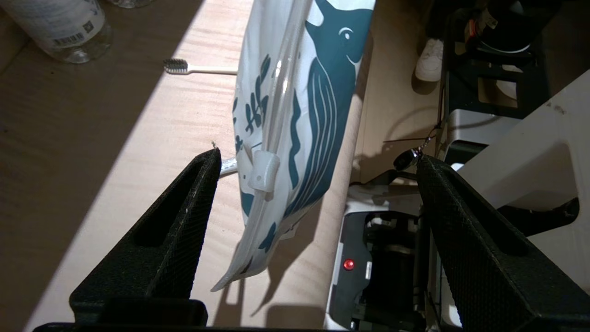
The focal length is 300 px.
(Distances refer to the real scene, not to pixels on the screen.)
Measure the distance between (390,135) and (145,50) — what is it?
98.8 cm

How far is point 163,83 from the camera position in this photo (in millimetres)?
299

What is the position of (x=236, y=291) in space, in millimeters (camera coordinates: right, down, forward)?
(-44, 91, 228)

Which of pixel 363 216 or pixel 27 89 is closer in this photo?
pixel 27 89

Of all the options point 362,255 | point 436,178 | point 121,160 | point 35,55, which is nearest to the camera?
point 436,178

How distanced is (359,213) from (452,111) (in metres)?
0.41

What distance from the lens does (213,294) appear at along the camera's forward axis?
225 mm

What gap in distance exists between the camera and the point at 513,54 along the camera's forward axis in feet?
1.46

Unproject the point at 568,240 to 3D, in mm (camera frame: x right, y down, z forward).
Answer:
(174, 44, 190)

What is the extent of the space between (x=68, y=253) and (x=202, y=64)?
207 mm

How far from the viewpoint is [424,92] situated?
1233mm

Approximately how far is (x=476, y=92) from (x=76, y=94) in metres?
0.50

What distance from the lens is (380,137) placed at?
114.5 centimetres

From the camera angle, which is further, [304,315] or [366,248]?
[366,248]

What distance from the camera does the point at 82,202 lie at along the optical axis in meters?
0.24

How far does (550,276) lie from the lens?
0.237 ft

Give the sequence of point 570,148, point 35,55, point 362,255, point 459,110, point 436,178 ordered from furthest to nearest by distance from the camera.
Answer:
point 362,255
point 459,110
point 35,55
point 570,148
point 436,178

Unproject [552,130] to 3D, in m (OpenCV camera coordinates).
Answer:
(0.191, -0.030, 0.221)

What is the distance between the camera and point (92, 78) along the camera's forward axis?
11.60 inches

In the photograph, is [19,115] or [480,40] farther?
[480,40]

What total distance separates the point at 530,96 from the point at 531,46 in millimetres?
88

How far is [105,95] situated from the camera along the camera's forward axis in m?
0.29

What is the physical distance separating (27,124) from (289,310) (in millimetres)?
281
